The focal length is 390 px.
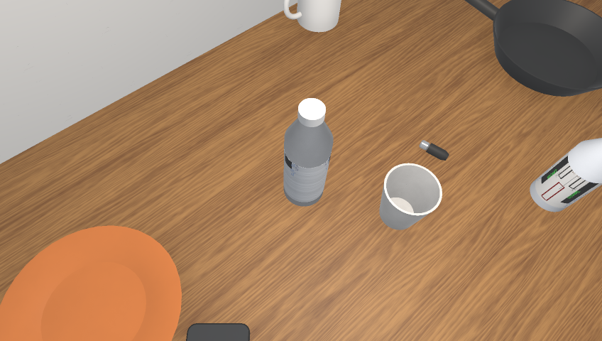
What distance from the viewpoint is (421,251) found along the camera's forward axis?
0.548 meters

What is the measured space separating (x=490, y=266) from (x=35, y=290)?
59.6cm

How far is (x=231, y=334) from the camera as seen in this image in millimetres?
477

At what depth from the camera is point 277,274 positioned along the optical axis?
1.718ft

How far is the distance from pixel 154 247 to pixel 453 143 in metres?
0.482

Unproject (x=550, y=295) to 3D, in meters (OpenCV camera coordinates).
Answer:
(0.334, 0.167, 0.526)

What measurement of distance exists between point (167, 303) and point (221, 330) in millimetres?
75

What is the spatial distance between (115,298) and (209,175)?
0.205 metres

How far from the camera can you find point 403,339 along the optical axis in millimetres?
490

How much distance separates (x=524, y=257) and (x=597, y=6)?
2.063 feet

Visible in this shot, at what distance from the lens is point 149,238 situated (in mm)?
524

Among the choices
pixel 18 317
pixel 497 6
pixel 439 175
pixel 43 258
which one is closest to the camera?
pixel 18 317

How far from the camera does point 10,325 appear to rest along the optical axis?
0.467m

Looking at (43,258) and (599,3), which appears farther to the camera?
(599,3)

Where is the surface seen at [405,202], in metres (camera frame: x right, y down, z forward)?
(0.155, 0.048, 0.580)

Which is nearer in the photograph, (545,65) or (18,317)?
(18,317)

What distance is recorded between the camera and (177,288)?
0.494m

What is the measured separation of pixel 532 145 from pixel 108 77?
39.11 inches

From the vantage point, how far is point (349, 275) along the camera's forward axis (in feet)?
1.730

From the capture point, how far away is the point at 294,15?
0.734 m

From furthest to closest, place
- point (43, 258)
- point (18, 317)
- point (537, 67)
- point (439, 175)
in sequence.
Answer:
point (537, 67)
point (439, 175)
point (43, 258)
point (18, 317)

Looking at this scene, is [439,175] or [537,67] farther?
[537,67]

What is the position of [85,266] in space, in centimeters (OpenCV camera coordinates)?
(-28.2, 12.5, 51.4)
